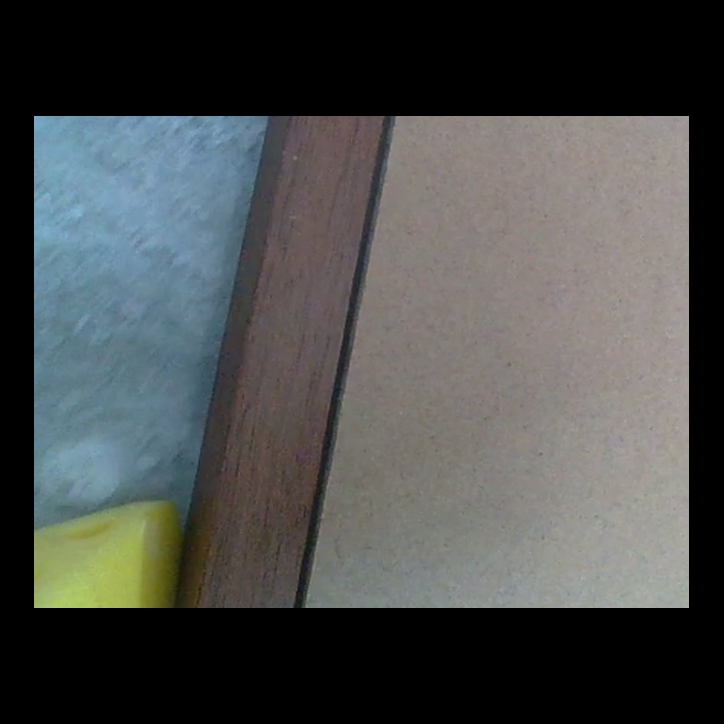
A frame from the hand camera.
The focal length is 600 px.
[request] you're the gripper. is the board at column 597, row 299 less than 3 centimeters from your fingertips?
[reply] nope
